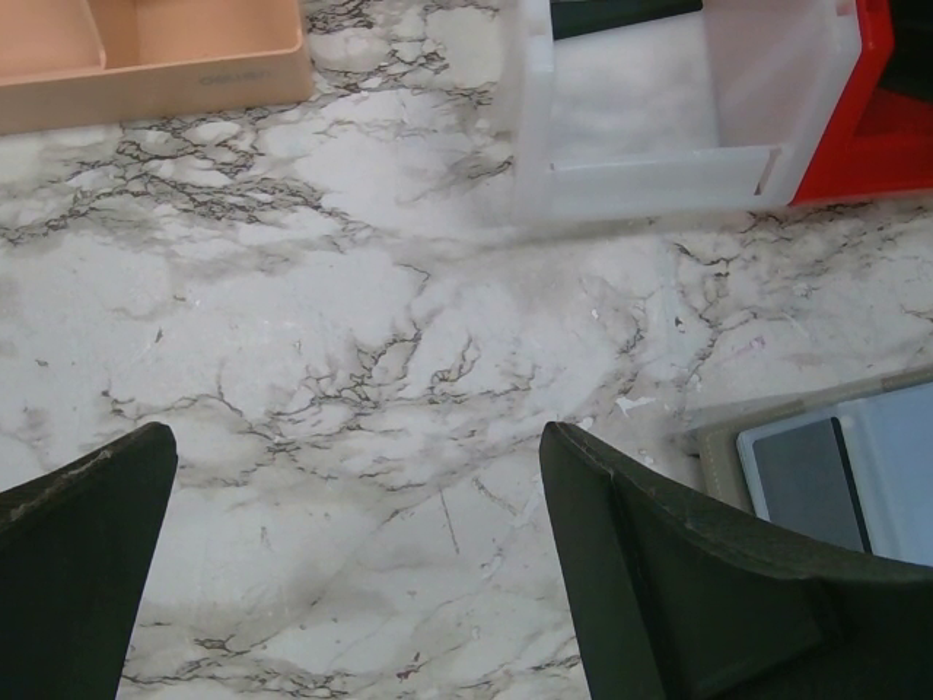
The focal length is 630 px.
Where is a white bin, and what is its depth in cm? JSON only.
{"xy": [665, 115], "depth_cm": 29.9}
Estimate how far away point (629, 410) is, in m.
0.290
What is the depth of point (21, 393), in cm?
28.9
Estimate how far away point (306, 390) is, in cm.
29.0
